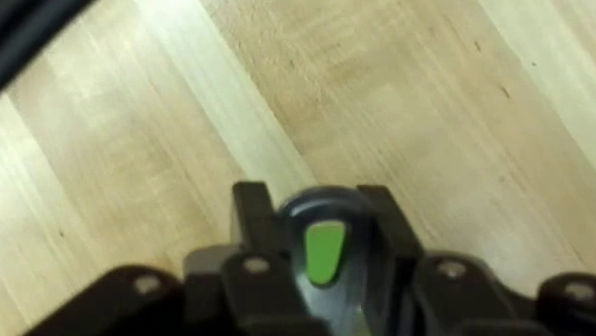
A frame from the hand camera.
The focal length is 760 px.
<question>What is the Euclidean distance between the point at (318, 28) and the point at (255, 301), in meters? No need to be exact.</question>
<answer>0.26 meters</answer>
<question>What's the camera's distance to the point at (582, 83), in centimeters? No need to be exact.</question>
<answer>36 centimeters</answer>
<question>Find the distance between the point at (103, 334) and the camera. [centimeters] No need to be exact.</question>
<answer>10 centimeters</answer>
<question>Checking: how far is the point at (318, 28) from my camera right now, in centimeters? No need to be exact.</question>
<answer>36 centimeters</answer>
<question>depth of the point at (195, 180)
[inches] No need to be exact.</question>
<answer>14 inches</answer>
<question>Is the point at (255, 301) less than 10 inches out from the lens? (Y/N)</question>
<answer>Y</answer>
